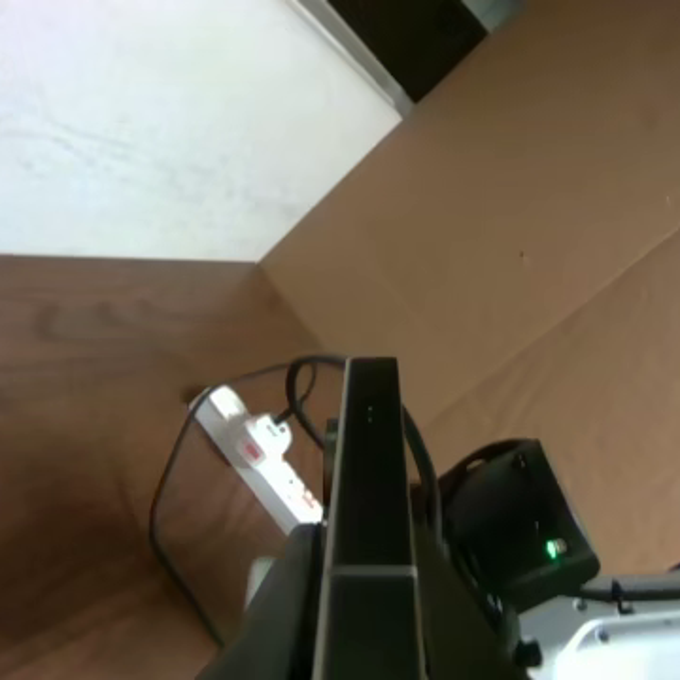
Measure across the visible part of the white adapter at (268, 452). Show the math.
Actual size ≈ 6.6 cm
Endpoints: (241, 475), (290, 436)
Size in the image = √((290 - 241)² + (475 - 436)²) = 63 px
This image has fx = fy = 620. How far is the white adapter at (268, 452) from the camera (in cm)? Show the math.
Distance = focal length × actual size / size in the image = 620 × 6.6 / 63 = 65.0 cm
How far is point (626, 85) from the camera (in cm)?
87.4
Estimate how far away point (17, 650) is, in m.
0.371
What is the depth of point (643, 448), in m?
0.928
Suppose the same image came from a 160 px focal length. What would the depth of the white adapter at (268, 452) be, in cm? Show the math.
Distance = focal length × actual size / size in the image = 160 × 6.6 / 63 = 16.8 cm
